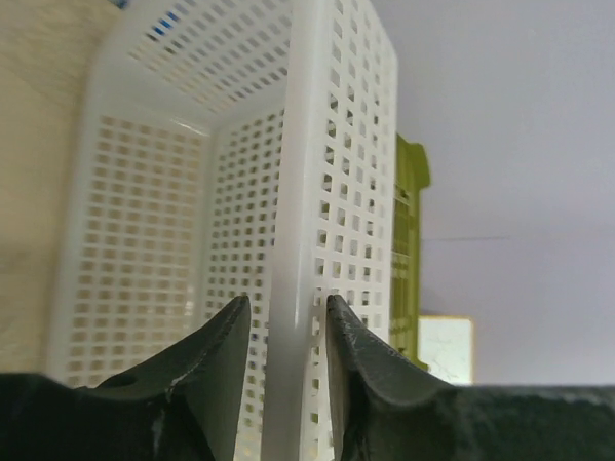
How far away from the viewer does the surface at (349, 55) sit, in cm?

Depth: 16.5 centimetres.

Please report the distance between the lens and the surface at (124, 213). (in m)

That's 0.294 metres.

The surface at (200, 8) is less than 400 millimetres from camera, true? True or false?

true

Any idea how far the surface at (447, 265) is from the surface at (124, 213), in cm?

Roughly 92.8 centimetres in a straight line.

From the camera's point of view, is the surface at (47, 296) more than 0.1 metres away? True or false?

true

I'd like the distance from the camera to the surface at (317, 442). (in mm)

138 millimetres, roughly.

